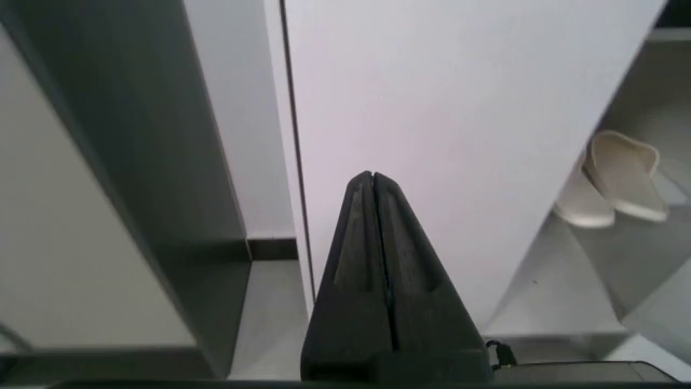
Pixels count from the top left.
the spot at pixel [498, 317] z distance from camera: 556 millimetres
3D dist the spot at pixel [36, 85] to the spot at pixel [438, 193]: 327 millimetres
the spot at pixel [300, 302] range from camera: 741 millimetres
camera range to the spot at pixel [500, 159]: 306 millimetres
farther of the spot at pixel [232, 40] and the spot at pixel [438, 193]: The spot at pixel [232, 40]
